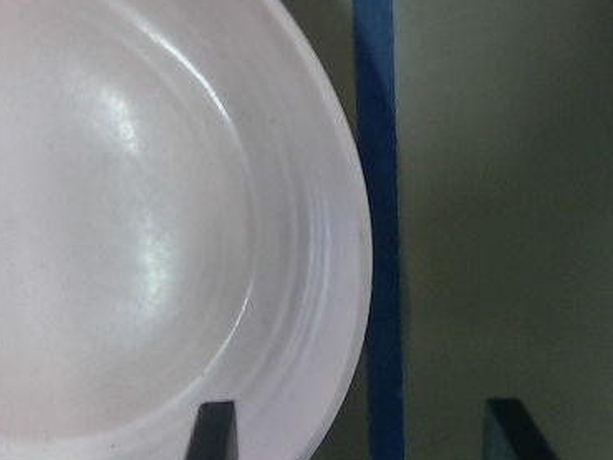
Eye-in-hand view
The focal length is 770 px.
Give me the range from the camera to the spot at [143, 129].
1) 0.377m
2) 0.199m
2
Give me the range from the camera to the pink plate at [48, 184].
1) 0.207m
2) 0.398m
1
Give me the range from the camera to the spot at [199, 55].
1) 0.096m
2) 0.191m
2
